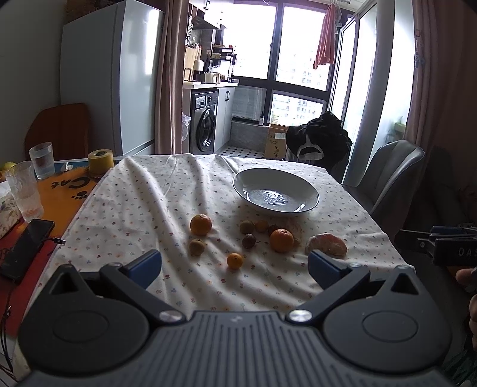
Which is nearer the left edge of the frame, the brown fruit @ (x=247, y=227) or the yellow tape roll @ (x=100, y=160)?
the yellow tape roll

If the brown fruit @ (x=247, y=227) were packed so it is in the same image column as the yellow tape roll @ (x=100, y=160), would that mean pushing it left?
yes

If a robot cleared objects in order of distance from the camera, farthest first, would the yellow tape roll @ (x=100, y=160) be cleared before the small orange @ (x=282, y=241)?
yes

